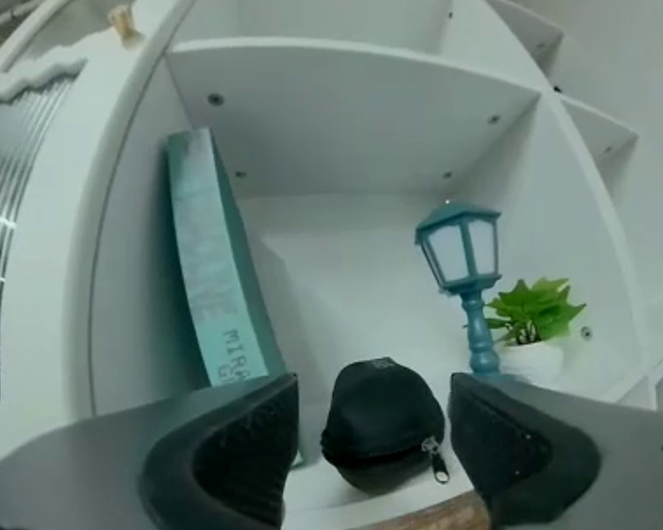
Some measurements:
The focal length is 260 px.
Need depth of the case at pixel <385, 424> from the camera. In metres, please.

0.110 metres

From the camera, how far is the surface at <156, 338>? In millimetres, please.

175 millimetres

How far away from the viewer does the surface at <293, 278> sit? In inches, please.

14.5 inches

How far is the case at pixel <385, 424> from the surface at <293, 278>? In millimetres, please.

274 millimetres

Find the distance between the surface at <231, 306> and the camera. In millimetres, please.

161 millimetres

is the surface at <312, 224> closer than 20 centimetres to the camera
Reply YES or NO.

NO

